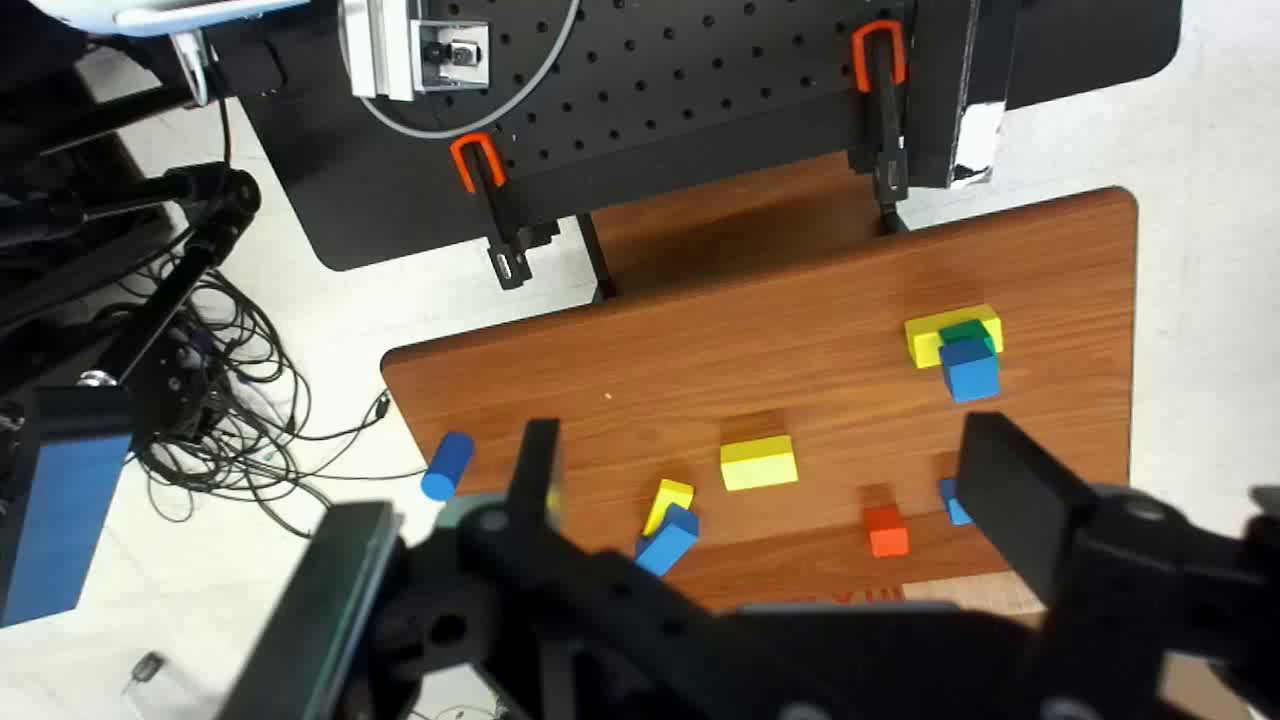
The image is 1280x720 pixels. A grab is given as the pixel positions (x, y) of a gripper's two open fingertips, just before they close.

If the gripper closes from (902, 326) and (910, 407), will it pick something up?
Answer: No

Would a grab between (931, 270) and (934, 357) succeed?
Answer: No

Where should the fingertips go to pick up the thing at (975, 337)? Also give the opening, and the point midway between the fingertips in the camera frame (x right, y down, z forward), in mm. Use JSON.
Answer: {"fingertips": [[903, 361], [1025, 340]], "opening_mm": 84, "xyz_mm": [234, -8, 530]}

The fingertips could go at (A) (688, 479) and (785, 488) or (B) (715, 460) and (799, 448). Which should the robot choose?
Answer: B

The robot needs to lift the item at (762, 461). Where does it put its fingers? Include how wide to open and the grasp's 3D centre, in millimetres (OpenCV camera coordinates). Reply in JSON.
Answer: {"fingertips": [[707, 457], [808, 459]], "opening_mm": 85, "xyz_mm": [101, 82, 629]}

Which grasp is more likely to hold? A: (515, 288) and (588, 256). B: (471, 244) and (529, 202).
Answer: B

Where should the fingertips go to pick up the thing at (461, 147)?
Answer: [[466, 196], [518, 156]]

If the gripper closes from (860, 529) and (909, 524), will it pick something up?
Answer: Yes

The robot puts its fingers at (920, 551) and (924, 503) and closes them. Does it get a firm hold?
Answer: No

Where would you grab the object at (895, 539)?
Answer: [[855, 533], [915, 525]]

